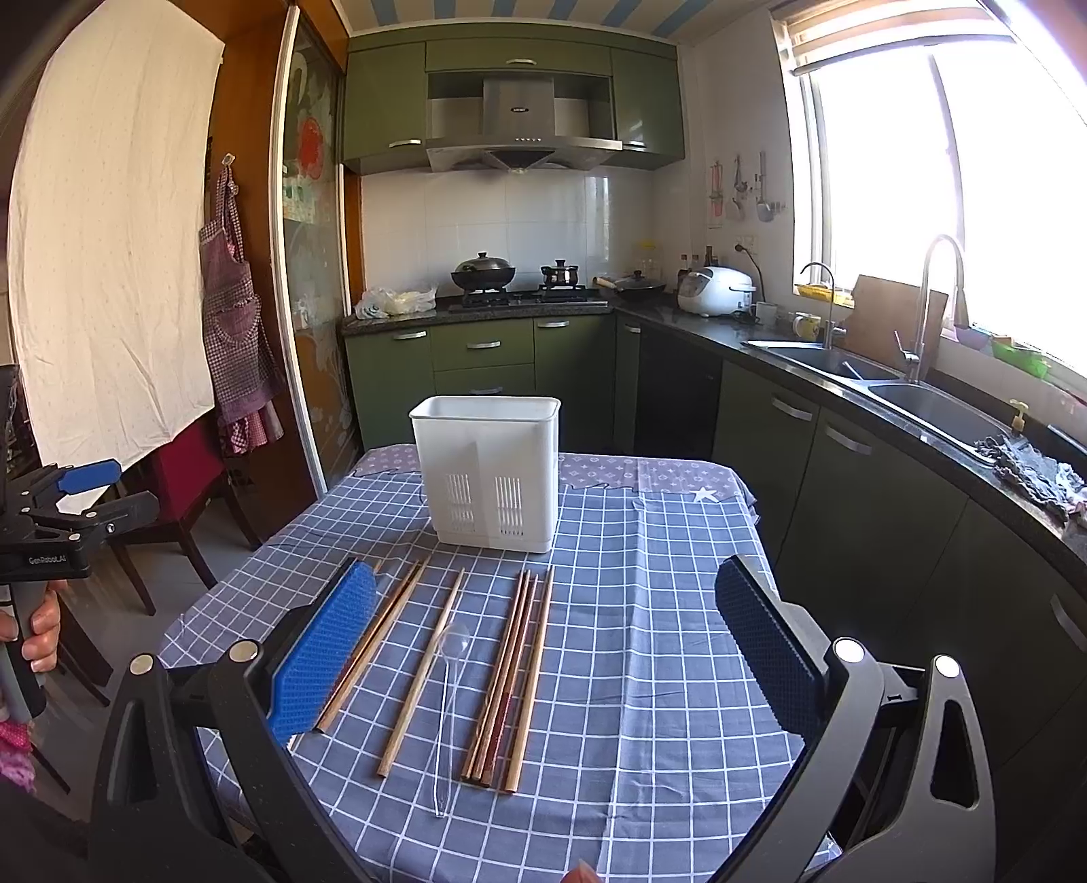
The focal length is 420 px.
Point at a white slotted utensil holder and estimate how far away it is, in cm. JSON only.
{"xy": [488, 472], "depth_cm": 40.3}
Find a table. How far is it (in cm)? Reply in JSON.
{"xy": [666, 611], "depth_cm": 35.5}
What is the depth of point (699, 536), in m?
0.456
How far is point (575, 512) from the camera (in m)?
0.513
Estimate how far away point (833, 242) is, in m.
1.195
